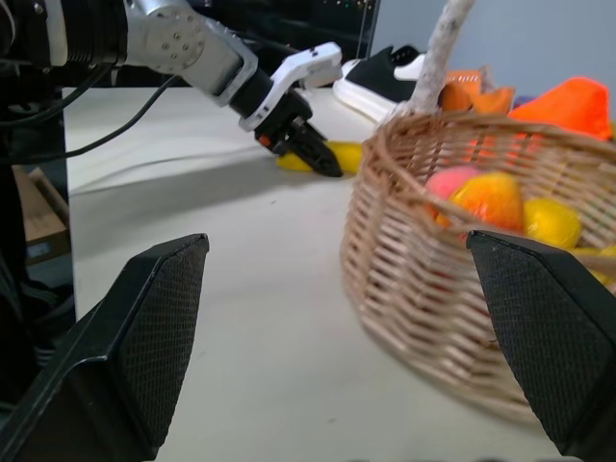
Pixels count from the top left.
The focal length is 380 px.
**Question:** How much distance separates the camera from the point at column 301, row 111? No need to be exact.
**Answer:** About 38cm.

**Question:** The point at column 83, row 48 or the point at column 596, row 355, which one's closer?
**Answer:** The point at column 596, row 355.

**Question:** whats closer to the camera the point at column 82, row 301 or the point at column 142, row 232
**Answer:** The point at column 82, row 301.

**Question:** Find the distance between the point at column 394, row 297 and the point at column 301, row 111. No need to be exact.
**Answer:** About 24cm.

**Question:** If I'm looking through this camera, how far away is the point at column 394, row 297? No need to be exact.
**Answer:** About 21cm.

